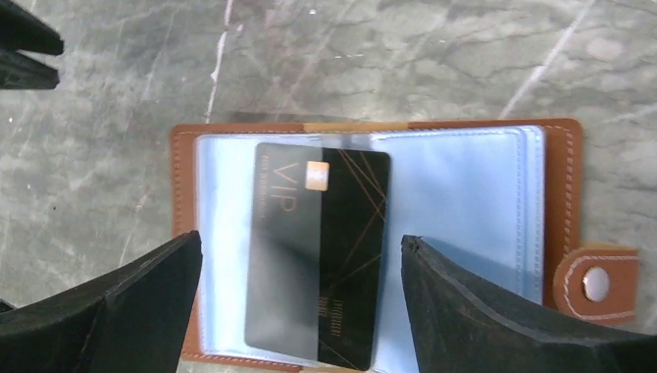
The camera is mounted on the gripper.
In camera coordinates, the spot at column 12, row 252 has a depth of 26.6cm.
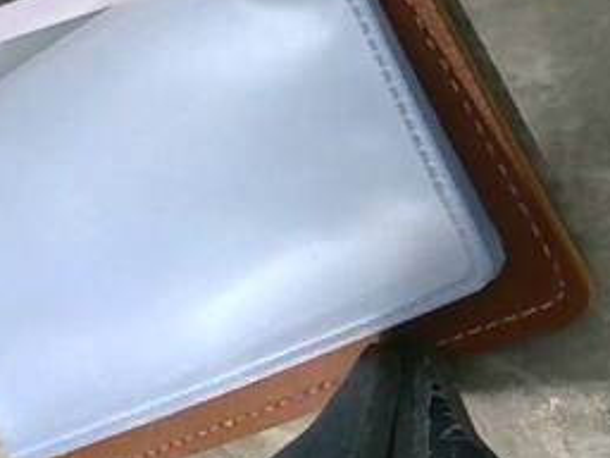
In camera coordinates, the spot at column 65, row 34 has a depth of 14.1cm.
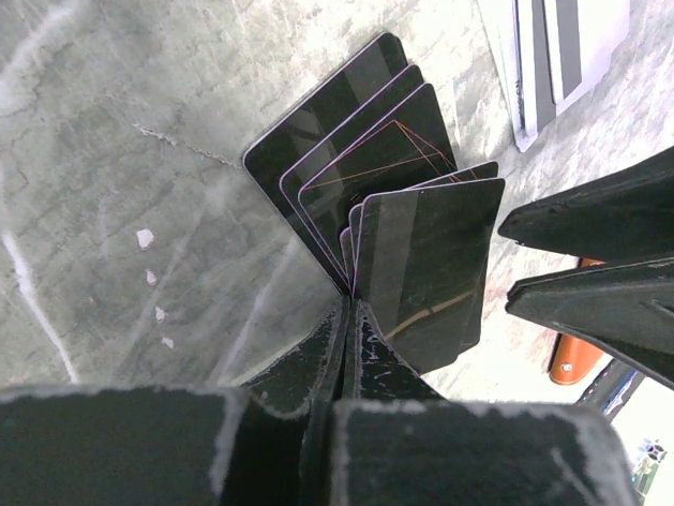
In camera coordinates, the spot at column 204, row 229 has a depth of 11.5cm.
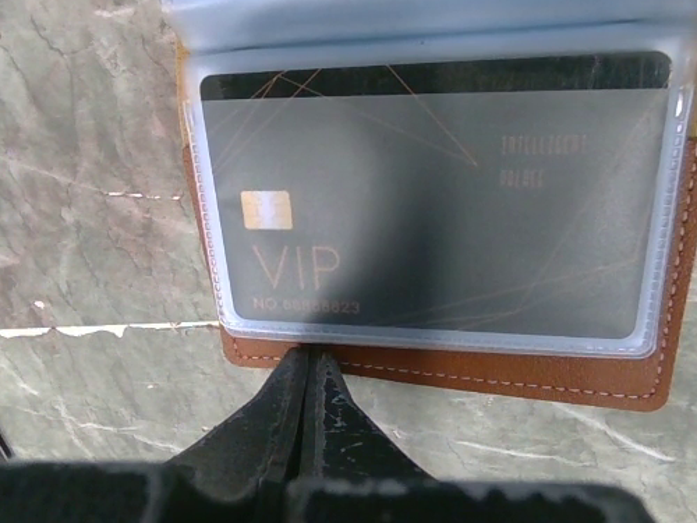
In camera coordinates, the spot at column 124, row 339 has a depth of 16.7cm.
